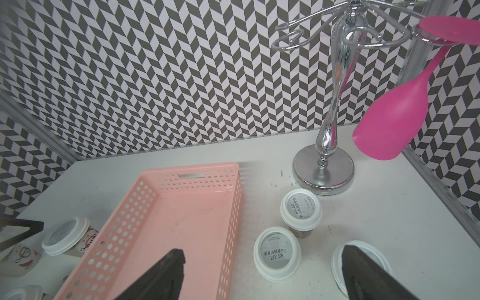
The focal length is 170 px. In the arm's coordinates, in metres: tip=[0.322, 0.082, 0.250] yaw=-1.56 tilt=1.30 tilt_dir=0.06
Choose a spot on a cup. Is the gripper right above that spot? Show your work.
Cup: pixel (276, 257)
Spot straight below the gripper: below the picture
Offset right in the picture: about 0.006 m
Offset up in the picture: about 0.058 m
Picture right, in the arm's axes = (cos(yaw), sin(yaw)) = (cos(-1.56), sin(-1.56)) = (0.011, -1.000)
Picture up, in the arm's axes = (-sin(yaw), cos(yaw)) = (1.000, 0.011)
Move = offset right * picture right + offset up * picture up = 0.006 * (0.011, -1.000) + 0.058 * (1.000, 0.011) = (0.058, -0.005) m
Target = tip + move = (0.322, 0.082) + (0.058, -0.005) = (0.380, 0.077) m
Distance to move = sqrt(0.058^2 + (-0.005)^2) = 0.058 m
Lined up (within 0.02 m)? 0.058 >= 0.02, so no
